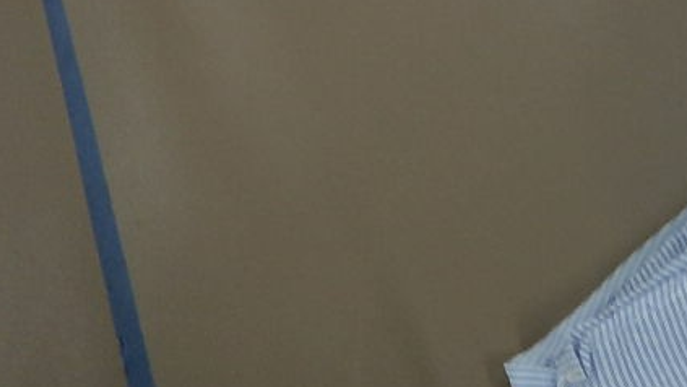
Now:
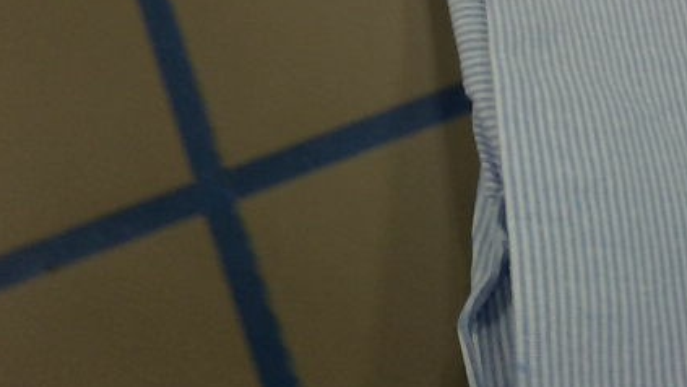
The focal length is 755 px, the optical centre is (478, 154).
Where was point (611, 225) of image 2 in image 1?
out of view
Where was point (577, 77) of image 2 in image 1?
out of view
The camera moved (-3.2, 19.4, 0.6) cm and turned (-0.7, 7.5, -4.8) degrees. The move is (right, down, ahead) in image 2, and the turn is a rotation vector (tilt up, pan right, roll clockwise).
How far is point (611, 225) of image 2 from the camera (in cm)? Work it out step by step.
Same point in image 1: out of view, so can't triangulate
Estimated depth ≈ 19.0 cm
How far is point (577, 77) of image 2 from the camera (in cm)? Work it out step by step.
Same point in image 1: out of view, so can't triangulate
Estimated depth ≈ 21.2 cm
